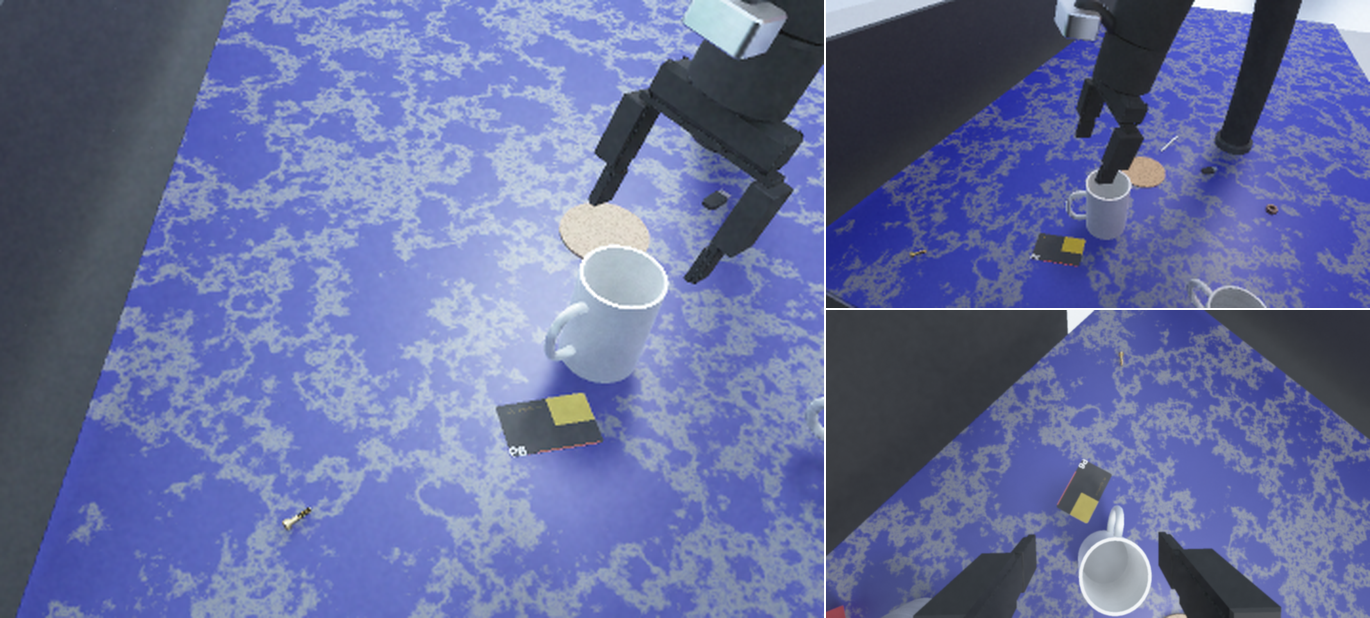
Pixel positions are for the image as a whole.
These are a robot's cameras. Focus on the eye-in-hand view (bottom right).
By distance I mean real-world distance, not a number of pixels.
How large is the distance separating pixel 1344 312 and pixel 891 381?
0.806 meters

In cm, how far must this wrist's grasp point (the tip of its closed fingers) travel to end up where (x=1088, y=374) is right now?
32.6

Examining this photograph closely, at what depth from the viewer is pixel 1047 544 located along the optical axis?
353mm

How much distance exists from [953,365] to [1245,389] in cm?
63.1

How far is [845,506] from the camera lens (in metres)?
0.599

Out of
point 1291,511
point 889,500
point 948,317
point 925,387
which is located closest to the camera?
point 889,500

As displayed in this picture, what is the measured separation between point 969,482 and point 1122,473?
0.235 metres

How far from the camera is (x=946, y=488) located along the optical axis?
1.165 ft

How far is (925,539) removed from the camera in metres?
0.339

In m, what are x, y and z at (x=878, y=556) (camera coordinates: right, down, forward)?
(-0.301, 0.128, 0.330)

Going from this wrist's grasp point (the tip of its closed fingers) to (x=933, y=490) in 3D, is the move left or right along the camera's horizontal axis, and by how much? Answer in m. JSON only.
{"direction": "left", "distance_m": 0.241}

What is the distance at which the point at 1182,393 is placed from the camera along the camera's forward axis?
1.388 feet

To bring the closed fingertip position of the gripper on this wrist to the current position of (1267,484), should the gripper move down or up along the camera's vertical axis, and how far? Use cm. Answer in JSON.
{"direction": "up", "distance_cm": 2.6}

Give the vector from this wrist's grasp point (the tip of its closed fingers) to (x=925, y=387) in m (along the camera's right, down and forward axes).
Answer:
(-0.392, -0.236, 0.378)

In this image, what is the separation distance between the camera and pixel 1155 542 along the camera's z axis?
0.368 metres

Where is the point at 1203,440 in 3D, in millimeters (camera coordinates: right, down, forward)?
(180, -40, 409)

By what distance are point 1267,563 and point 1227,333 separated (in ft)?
1.365

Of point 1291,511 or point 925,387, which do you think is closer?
point 1291,511

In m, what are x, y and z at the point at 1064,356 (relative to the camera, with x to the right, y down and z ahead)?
(-0.057, -0.187, 0.416)

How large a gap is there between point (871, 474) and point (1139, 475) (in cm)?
66.4

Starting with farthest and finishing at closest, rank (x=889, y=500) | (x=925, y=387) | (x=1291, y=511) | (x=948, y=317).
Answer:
1. (x=925, y=387)
2. (x=948, y=317)
3. (x=1291, y=511)
4. (x=889, y=500)

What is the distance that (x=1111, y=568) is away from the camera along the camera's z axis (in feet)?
1.150

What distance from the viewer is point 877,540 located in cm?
33.3

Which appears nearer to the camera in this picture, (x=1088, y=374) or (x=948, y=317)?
(x=1088, y=374)

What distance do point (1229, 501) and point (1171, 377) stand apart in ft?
0.767

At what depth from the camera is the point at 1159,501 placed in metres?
0.381

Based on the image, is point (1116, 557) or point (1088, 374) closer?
point (1116, 557)
